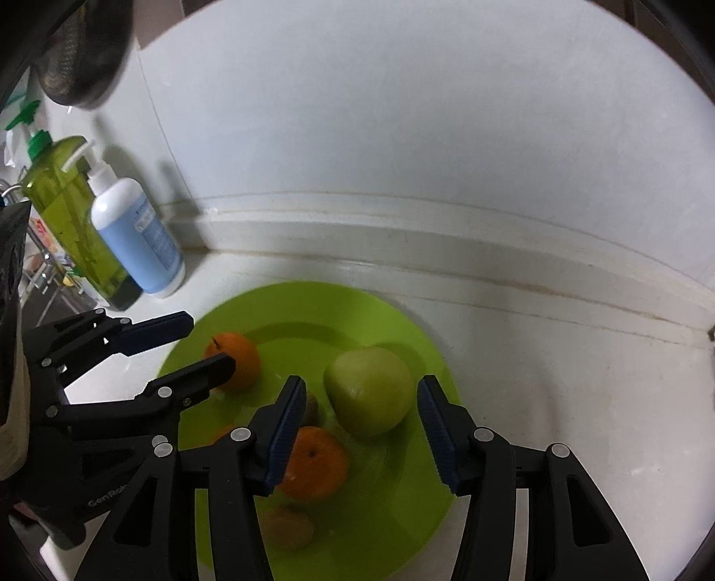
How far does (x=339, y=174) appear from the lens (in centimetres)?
19.4

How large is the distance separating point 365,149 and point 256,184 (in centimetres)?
10.6

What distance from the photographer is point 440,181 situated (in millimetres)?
179

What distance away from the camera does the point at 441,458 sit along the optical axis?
0.239 feet

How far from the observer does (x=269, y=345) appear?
197 millimetres

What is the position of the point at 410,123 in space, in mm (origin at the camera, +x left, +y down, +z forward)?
(-32, -120, 148)

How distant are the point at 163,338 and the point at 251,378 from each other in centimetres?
6.5

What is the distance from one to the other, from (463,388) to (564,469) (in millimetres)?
122

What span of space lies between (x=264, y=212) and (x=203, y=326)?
0.116m

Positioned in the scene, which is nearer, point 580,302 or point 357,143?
point 357,143

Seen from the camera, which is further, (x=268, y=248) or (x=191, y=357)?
(x=268, y=248)

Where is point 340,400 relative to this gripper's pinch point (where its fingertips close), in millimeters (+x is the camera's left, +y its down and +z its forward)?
(11, 11, 5)

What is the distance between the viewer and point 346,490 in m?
0.136

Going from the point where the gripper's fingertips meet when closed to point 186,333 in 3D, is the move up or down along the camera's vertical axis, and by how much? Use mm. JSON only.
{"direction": "up", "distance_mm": 19}

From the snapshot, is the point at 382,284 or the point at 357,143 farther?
the point at 382,284

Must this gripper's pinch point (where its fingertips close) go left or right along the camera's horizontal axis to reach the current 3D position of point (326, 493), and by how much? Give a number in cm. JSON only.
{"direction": "left", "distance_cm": 1.9}

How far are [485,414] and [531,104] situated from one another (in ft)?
0.665

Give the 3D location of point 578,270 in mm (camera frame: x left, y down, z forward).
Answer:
(-187, -32, 181)

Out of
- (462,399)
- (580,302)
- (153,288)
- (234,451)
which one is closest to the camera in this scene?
(234,451)

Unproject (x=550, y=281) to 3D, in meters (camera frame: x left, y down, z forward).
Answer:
(-0.166, -0.023, 0.200)

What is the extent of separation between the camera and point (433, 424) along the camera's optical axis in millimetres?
85

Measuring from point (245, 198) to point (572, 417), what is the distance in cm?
33.4

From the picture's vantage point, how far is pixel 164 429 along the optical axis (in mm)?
85

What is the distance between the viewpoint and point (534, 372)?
6.73 inches

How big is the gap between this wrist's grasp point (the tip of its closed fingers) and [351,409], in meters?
0.015

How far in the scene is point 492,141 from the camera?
14.1 cm

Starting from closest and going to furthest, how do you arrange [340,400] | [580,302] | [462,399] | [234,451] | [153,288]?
1. [234,451]
2. [340,400]
3. [462,399]
4. [580,302]
5. [153,288]
